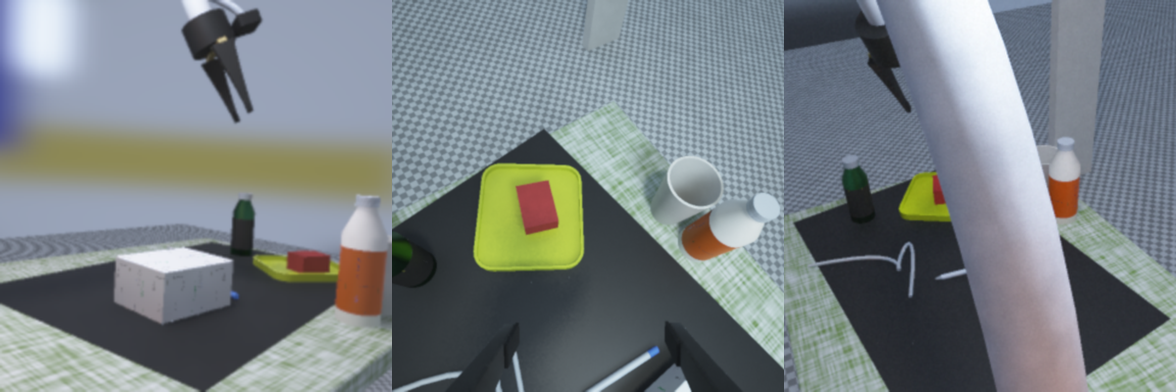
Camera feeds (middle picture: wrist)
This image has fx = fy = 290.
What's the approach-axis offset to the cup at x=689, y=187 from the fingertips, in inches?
12.4 in.
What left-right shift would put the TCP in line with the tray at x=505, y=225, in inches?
Left: 4.9 in.
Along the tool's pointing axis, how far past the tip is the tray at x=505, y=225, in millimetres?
293 mm.
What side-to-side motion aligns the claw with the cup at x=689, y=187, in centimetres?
Right: 15.0 cm.
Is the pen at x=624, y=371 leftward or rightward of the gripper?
Right.
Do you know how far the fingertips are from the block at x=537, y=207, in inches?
11.4 in.
